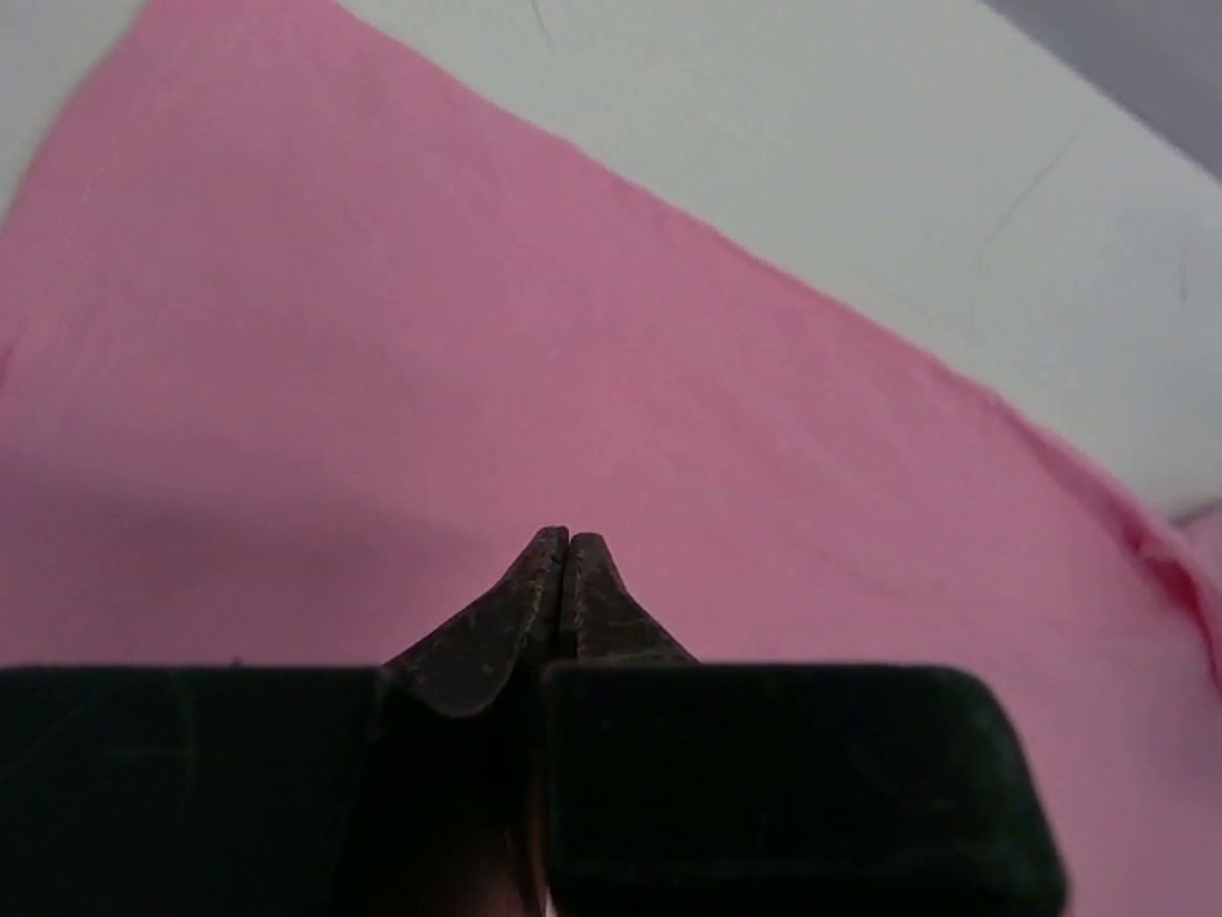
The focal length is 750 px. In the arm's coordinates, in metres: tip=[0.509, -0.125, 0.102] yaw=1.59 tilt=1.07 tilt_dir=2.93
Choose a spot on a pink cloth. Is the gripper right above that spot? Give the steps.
Pink cloth: pixel (340, 333)
Going straight down, the gripper lands at: (474, 556)
Error right in the picture ≈ -0.041 m
Error up in the picture ≈ 0.064 m
Picture right, in the arm's axes = (cos(yaw), sin(yaw)) = (cos(1.59), sin(1.59)) = (-0.019, 1.000)
Picture up, in the arm's axes = (-sin(yaw), cos(yaw)) = (-1.000, -0.019)
Move = error right · picture right + error up · picture up = -0.041 · (-0.019, 1.000) + 0.064 · (-1.000, -0.019) = (-0.063, -0.042) m
Target = tip + move = (0.509, -0.125) + (-0.063, -0.042) = (0.446, -0.167) m
Distance to move = √((-0.063)² + (-0.042)²) = 0.076 m
Lined up (within 0.02 m)? 0.076 ≥ 0.02, so no
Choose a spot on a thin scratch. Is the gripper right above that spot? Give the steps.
Thin scratch: pixel (1041, 176)
Going straight down, the gripper lands at: (474, 556)
Error right in the picture ≈ 0.242 m
Error up in the picture ≈ 0.165 m
Picture right, in the arm's axes = (cos(yaw), sin(yaw)) = (cos(1.59), sin(1.59)) = (-0.019, 1.000)
Picture up, in the arm's axes = (-sin(yaw), cos(yaw)) = (-1.000, -0.019)
Move = error right · picture right + error up · picture up = 0.242 · (-0.019, 1.000) + 0.165 · (-1.000, -0.019) = (-0.170, 0.239) m
Target = tip + move = (0.509, -0.125) + (-0.170, 0.239) = (0.339, 0.114) m
Distance to move = √((-0.170)² + 0.239²) = 0.293 m
Lined up (within 0.02 m)? 0.293 ≥ 0.02, so no
